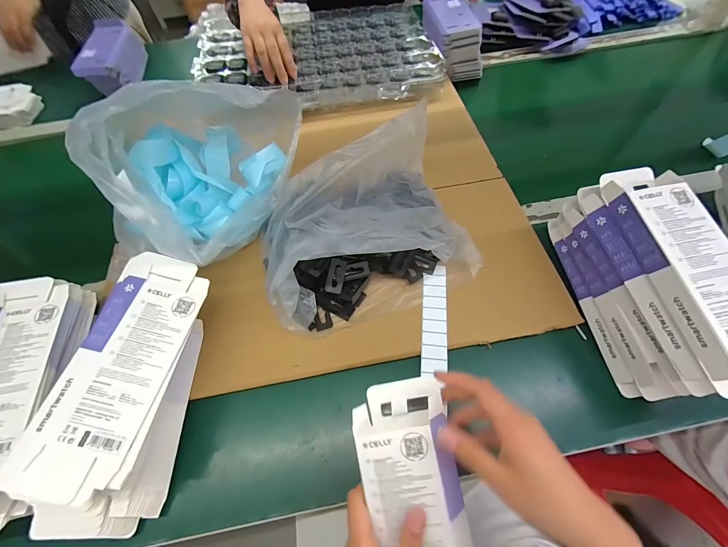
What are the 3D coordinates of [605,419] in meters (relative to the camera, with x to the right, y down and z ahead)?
(0.307, 0.186, 0.403)

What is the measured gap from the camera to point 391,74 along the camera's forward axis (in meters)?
0.63

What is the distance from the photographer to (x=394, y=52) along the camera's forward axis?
693 millimetres

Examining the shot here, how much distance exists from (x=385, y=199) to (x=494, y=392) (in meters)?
0.28

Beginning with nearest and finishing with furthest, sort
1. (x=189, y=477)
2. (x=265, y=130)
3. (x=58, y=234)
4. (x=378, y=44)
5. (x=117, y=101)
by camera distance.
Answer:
(x=117, y=101) → (x=189, y=477) → (x=265, y=130) → (x=378, y=44) → (x=58, y=234)

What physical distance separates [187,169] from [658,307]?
0.58 m

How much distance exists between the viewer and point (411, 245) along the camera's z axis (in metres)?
0.37

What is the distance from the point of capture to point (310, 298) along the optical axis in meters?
0.40

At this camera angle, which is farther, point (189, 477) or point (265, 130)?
point (265, 130)

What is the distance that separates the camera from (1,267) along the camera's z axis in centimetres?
81.8

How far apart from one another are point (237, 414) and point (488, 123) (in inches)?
57.86

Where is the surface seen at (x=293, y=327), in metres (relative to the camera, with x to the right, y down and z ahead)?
(-0.090, 0.069, 0.403)

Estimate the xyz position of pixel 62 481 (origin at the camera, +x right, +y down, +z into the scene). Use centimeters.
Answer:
(-26.4, 18.2, 27.8)

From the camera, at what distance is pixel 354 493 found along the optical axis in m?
0.29

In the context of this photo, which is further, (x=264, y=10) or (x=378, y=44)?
(x=378, y=44)

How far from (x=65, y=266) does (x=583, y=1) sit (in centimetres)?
165.3

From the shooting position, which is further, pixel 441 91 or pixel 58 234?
pixel 58 234

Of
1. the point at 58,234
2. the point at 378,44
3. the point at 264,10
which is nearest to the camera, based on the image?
the point at 264,10

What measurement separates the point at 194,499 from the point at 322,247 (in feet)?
1.00

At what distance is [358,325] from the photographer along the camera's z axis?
418mm

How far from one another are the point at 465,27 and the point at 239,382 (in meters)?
0.77

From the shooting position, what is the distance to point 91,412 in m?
0.30

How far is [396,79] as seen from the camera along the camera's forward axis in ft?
2.08
